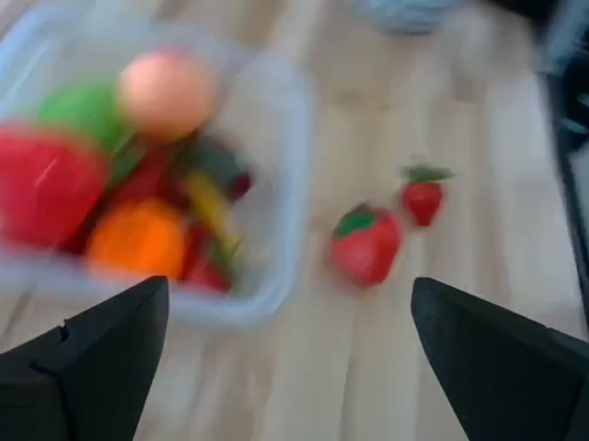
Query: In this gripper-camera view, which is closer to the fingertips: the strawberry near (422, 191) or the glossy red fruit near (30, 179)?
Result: glossy red fruit
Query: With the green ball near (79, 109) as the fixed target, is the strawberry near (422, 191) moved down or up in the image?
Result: up
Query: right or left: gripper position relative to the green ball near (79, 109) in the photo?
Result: right
